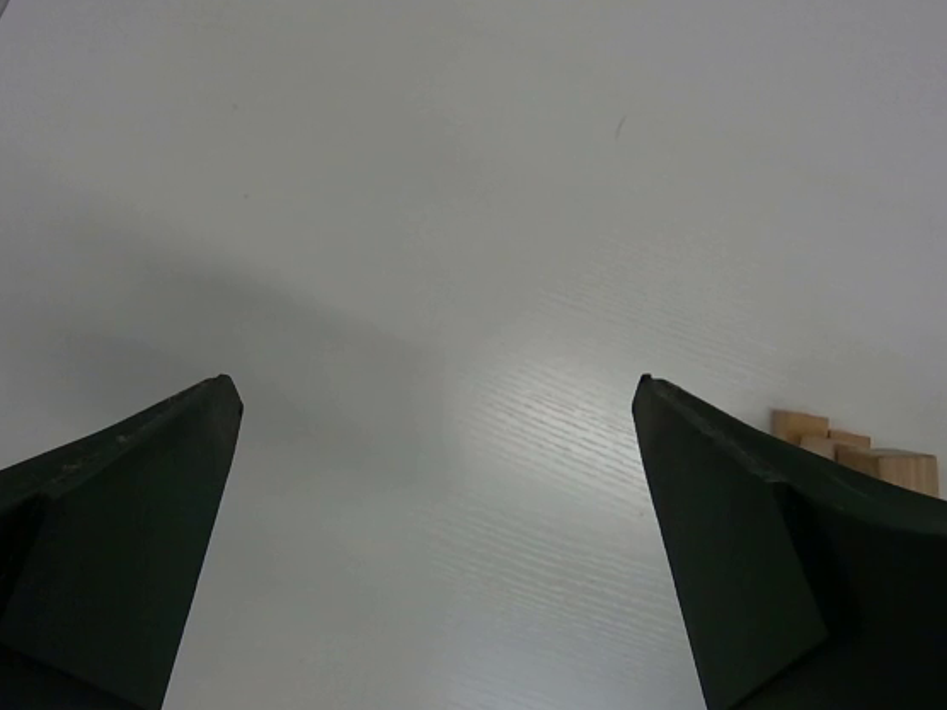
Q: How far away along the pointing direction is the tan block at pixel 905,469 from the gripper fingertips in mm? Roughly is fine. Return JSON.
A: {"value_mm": 56}
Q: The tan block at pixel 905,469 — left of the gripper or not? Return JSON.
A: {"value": false}
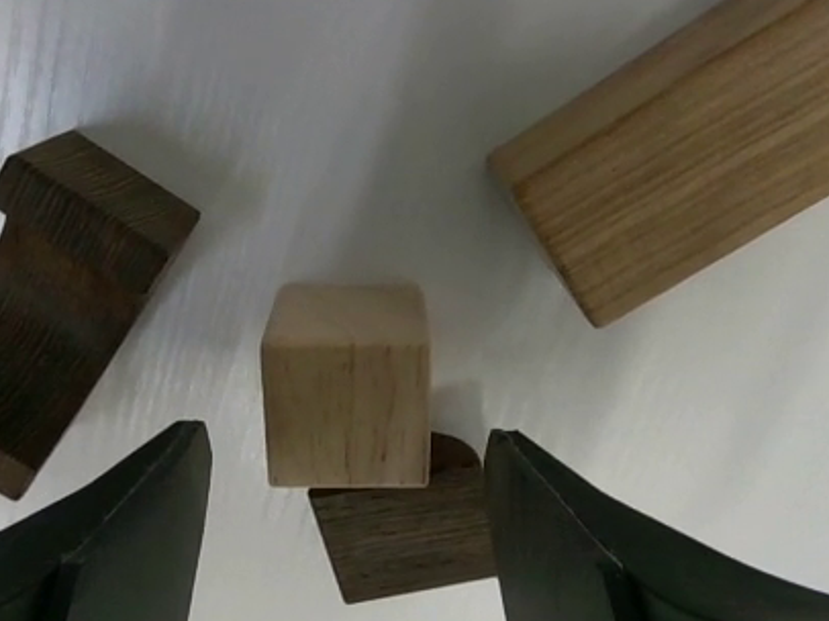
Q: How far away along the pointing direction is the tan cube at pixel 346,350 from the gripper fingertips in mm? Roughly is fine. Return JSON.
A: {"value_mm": 6}
